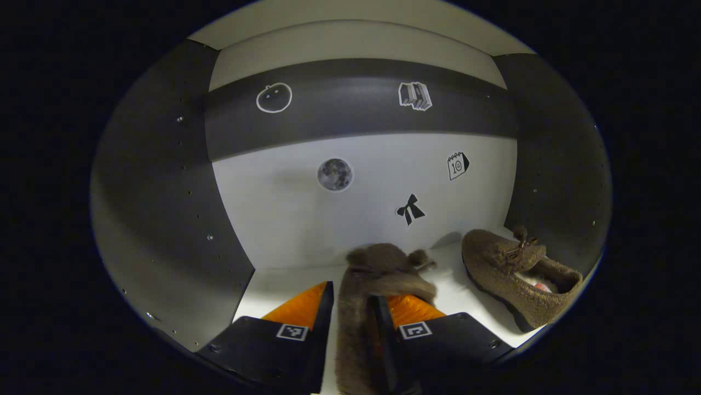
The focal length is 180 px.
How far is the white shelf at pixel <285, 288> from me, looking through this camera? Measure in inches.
roughly 8.2 in
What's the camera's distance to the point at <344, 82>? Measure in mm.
roughly 151 mm
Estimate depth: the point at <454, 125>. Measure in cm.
roughly 17.8 cm
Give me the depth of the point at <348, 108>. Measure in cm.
roughly 16.5 cm
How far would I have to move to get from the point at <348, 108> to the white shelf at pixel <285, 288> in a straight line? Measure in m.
roughly 0.273 m
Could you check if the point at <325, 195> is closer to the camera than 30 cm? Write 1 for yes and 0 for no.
1
